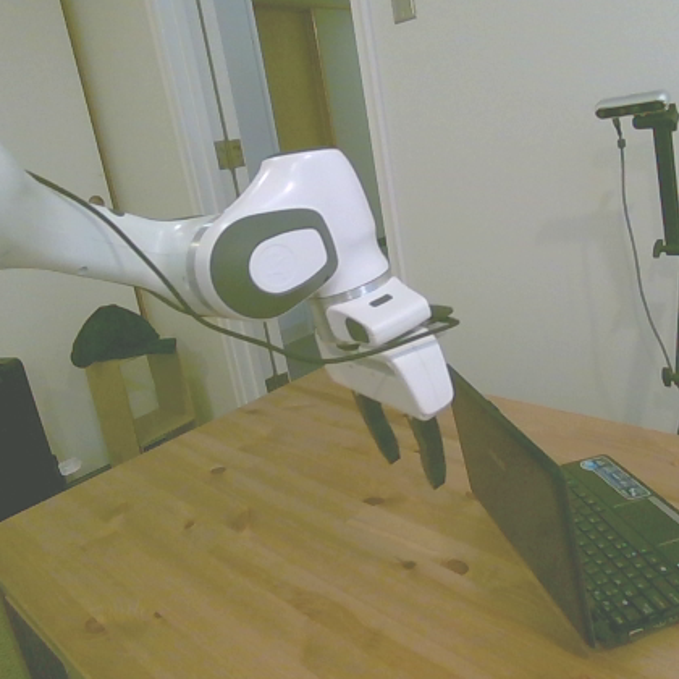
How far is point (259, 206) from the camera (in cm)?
52.7
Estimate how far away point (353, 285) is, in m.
0.579
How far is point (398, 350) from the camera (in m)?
0.555
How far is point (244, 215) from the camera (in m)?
0.516
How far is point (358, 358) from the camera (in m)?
0.637
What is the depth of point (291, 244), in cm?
51.8
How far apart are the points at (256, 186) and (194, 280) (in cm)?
9.5
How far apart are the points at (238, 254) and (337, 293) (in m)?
0.108
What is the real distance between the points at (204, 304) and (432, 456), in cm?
26.1
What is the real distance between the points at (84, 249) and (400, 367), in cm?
27.9
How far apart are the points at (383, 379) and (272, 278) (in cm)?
15.4
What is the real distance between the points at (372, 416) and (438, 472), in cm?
10.1
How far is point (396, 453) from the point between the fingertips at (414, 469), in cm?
4.1
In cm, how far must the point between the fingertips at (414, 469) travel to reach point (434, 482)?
4.8
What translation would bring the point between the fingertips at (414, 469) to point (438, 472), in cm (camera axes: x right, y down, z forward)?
2.6, -0.9, -4.3
